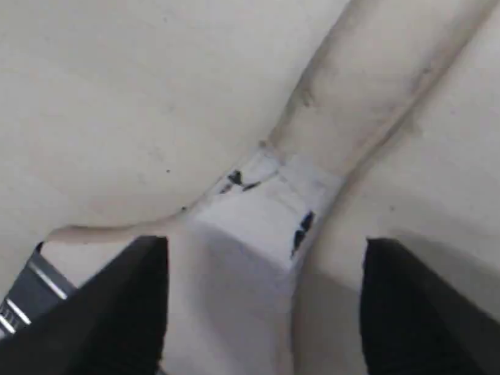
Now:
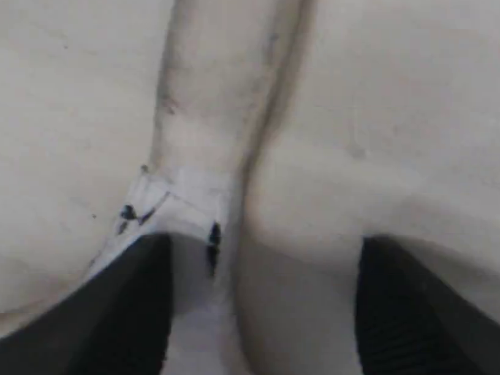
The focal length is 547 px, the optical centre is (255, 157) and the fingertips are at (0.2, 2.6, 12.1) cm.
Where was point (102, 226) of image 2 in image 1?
[177, 182]
